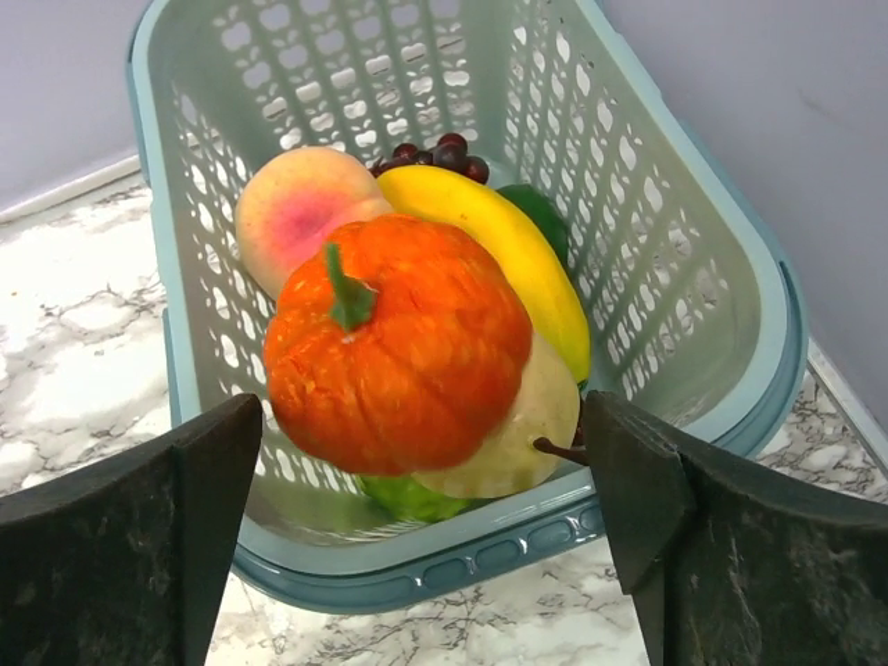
<question>The red-orange tomato near (403, 340) stays put while the peach is moved to it. Is that move closer to the camera or farther from the camera?</question>
<answer>Closer</answer>
<question>The teal basket near (694, 236): which way does the pale yellow fruit near (539, 416) have to move to get there, right or left?</question>
<answer>Right</answer>
<question>Going by the photo, to move the red-orange tomato near (403, 340) to where the teal basket near (694, 236) is, would you go right or left?</question>
<answer>Right</answer>
